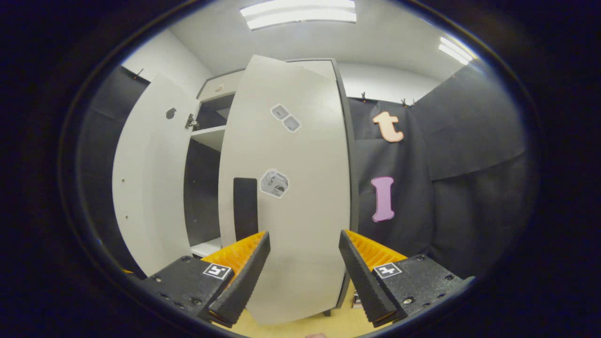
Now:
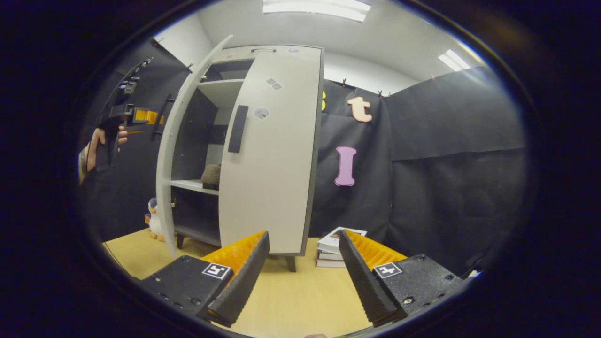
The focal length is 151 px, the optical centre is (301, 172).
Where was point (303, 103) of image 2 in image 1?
[329, 156]
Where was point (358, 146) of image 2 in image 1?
[395, 173]
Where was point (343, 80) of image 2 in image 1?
[363, 95]
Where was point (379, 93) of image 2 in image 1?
[403, 102]
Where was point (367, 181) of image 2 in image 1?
[407, 210]
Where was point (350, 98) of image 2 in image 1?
[375, 115]
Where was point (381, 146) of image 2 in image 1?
[418, 166]
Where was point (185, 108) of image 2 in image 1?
[181, 168]
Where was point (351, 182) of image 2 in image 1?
[390, 215]
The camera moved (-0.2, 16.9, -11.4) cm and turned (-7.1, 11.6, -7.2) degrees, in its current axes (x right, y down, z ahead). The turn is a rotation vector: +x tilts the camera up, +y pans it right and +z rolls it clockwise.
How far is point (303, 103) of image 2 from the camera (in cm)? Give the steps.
Same point in image 1: (329, 156)
Lens distortion: too large to triangulate
Estimated depth ≈ 42.2 cm
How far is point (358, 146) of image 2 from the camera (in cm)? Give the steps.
Same point in image 1: (395, 173)
Lens distortion: too large to triangulate
Estimated depth ≈ 101.1 cm
